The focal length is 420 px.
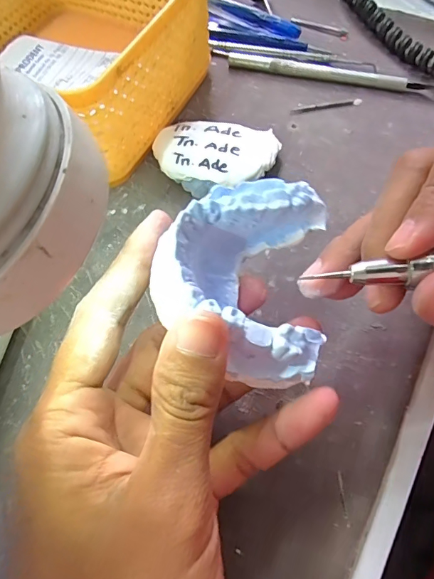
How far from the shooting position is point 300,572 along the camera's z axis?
15.8cm

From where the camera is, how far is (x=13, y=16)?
278 millimetres

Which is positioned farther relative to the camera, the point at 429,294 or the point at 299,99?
the point at 299,99

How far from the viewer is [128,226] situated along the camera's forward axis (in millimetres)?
231

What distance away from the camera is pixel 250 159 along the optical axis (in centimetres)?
22.9

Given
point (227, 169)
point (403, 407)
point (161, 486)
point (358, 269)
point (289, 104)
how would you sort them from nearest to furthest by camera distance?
1. point (161, 486)
2. point (358, 269)
3. point (403, 407)
4. point (227, 169)
5. point (289, 104)

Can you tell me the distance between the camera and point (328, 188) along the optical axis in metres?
0.239

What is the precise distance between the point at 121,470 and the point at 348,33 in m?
0.315

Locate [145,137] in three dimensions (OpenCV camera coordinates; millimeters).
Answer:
(-41, -87, 242)

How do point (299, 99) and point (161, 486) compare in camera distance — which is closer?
point (161, 486)

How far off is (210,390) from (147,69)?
0.575ft

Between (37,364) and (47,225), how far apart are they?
0.134 metres

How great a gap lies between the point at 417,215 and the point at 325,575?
0.133m

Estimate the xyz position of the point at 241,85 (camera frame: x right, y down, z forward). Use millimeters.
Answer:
(16, -134, 278)

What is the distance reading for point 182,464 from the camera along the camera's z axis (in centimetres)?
11.3

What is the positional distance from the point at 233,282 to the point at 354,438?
8.6 cm

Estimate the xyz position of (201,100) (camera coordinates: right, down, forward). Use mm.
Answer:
(-10, -122, 274)

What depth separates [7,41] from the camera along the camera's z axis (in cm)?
28.0

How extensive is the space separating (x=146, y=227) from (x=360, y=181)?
143 mm

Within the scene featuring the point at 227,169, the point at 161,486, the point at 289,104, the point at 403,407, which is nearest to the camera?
the point at 161,486

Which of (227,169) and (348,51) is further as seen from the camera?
(348,51)

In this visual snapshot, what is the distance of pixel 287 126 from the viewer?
0.861ft

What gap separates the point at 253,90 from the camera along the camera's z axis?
27.6 centimetres
